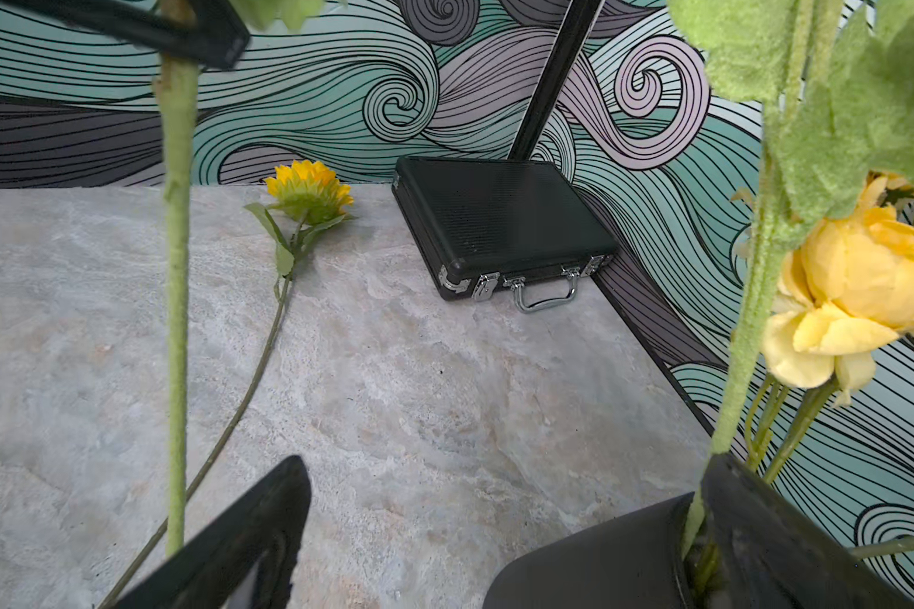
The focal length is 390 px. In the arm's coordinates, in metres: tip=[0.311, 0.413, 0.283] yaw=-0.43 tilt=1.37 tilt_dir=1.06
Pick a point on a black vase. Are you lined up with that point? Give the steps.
Black vase: pixel (614, 566)
Going straight down, the gripper lands: below the image
Error right in the image: about 0.104 m
Error up in the image: about 0.018 m
Image right, in the arm's axes = (cos(yaw), sin(yaw)) = (cos(-0.43), sin(-0.43)) = (0.909, -0.417)
Image up, in the arm's axes = (-sin(yaw), cos(yaw)) = (0.417, 0.909)
Move = error right * image right + error up * image up = 0.104 * (0.909, -0.417) + 0.018 * (0.417, 0.909) = (0.102, -0.027) m
Goal = tip + move = (0.311, 0.413) + (0.102, -0.027) = (0.413, 0.386) m
Length of the move = sqrt(0.102^2 + (-0.027)^2) = 0.106 m
Lined up (within 0.02 m)? 0.106 >= 0.02, so no
